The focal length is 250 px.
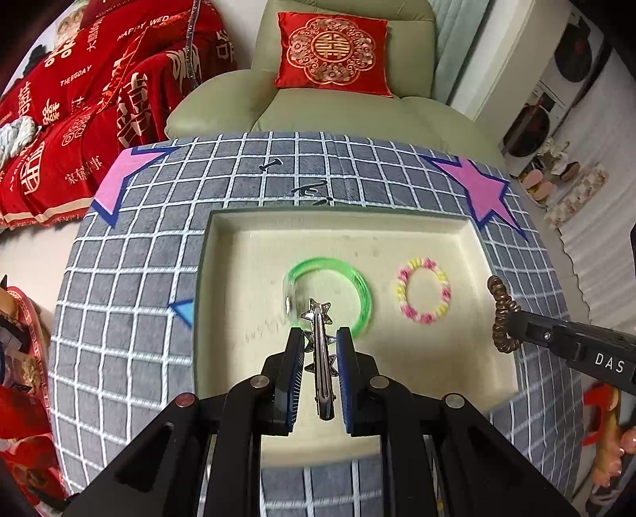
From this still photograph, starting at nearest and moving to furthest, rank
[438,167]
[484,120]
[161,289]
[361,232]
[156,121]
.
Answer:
1. [161,289]
2. [361,232]
3. [438,167]
4. [156,121]
5. [484,120]

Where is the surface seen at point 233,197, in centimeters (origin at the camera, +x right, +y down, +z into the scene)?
(-9.8, -8.4, 25.3)

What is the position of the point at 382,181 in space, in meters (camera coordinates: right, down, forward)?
(0.081, -0.118, 0.299)

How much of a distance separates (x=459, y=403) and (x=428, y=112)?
90.7 centimetres

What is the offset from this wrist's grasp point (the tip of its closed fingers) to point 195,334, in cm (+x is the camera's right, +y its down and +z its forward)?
(-8.9, 0.9, 2.4)

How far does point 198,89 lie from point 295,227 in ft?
1.98

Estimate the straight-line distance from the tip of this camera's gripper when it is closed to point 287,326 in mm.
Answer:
72

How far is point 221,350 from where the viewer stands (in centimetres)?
17.9

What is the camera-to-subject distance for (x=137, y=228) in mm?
218

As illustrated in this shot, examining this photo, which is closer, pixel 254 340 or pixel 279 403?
pixel 279 403

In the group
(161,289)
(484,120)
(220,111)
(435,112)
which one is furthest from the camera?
(484,120)

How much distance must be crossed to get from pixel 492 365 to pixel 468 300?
0.08 m

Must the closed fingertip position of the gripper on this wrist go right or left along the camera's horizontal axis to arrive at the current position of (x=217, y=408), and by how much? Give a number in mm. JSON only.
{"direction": "left", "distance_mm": 33}

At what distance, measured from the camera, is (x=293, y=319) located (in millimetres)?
200

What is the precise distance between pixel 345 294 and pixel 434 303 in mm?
94

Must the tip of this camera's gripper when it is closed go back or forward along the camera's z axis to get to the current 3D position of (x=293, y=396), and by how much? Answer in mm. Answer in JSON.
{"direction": "back", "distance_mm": 58}

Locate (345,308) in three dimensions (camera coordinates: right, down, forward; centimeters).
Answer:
(2.2, 3.1, 21.2)

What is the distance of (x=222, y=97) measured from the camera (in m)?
0.48

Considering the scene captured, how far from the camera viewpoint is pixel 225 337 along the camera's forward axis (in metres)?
0.18

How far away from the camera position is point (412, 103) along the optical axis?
28.69 inches

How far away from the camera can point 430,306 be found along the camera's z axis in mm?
225

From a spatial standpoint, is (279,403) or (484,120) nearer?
(279,403)

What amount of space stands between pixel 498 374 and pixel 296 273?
0.793 ft

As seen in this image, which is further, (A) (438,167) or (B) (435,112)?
(B) (435,112)

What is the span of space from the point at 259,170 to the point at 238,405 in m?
0.28

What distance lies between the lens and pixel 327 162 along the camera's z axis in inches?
11.81

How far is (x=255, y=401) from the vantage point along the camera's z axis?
0.06 metres
